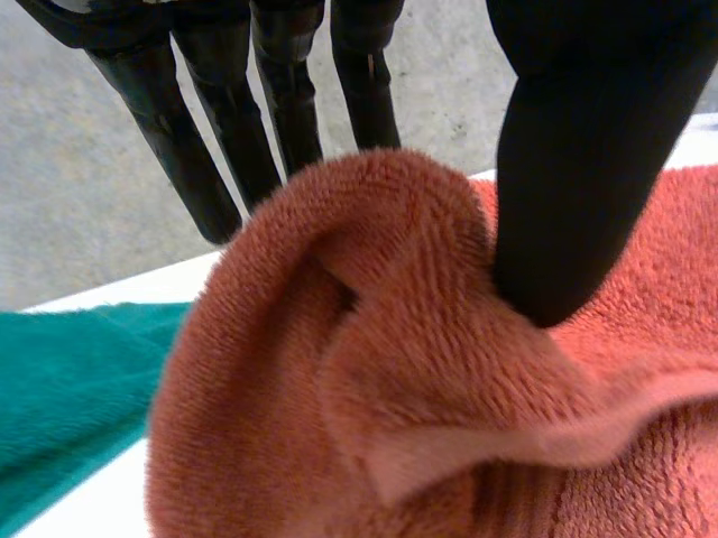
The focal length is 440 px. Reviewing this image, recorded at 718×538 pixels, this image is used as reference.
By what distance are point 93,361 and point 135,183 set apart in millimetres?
394

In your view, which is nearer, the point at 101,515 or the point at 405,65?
the point at 101,515

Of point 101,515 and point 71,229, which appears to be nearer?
point 101,515

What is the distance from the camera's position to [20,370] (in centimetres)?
20.3

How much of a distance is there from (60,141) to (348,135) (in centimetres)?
35.5

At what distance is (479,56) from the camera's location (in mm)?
653

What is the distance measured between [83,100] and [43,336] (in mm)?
404

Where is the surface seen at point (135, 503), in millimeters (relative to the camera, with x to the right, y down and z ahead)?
(-85, 87, 164)

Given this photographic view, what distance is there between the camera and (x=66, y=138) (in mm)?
513

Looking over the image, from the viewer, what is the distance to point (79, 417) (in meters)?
0.193

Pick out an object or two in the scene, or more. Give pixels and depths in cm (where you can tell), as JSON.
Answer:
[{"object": "green cloth", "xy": [67, 381], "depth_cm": 20.4}, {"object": "towel", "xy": [393, 370]}]

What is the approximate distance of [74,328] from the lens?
0.762 feet

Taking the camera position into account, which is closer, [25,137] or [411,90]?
[25,137]

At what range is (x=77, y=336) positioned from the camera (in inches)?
9.02

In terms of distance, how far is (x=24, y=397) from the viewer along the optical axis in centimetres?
19.3

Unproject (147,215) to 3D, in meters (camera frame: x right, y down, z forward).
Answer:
(-0.272, -0.073, 0.562)

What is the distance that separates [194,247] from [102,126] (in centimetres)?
17.8

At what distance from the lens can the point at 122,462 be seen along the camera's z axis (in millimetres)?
187
